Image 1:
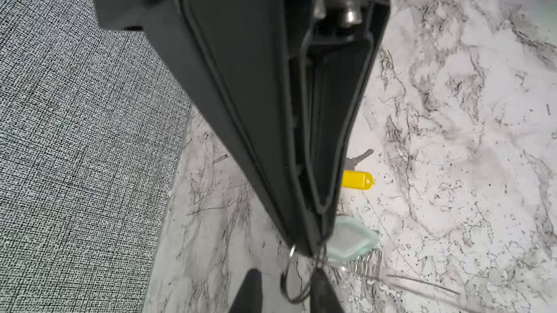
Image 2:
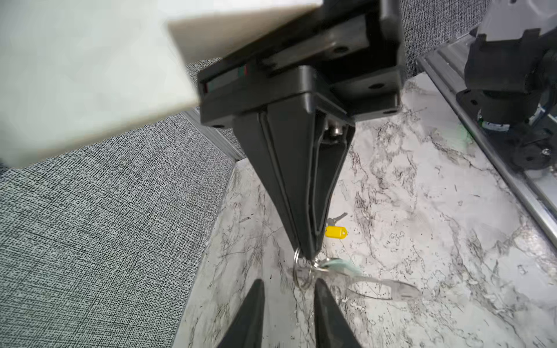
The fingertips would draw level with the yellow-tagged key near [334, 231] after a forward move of two hundred forty-seven millimetres.
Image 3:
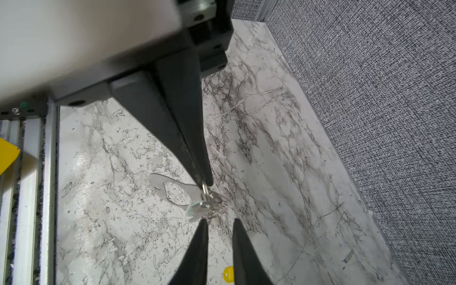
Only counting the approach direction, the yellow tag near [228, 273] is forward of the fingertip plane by ninety-nine millimetres.
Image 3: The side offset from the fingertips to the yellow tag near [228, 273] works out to sixteen millimetres to the right.
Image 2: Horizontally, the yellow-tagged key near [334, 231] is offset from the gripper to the right.
